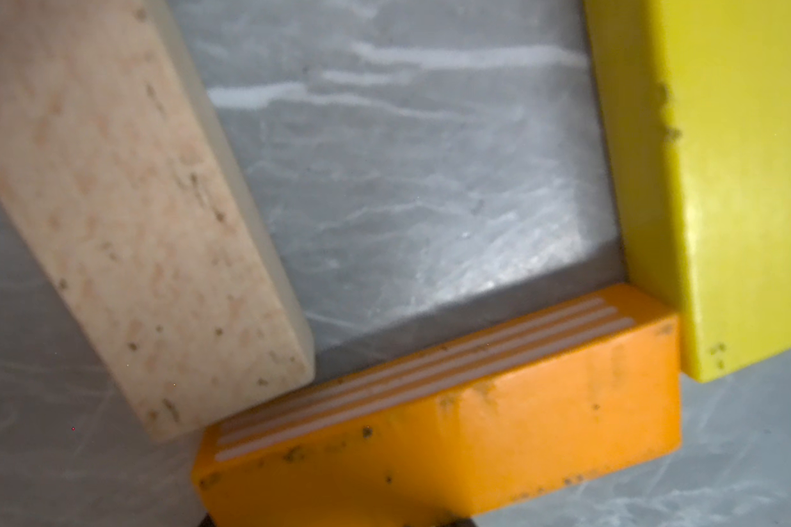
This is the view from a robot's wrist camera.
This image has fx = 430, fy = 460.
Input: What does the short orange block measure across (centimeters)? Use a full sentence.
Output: A grasp on the short orange block requires a jaw opening of about 3.0 cm.
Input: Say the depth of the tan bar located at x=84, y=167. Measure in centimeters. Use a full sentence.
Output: The camera is separated from the tan bar located at x=84, y=167 by 5.7 cm.
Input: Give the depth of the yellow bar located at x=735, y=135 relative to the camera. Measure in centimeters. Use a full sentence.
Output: The estimated depth of the yellow bar located at x=735, y=135 from the camera is 6.3 cm.
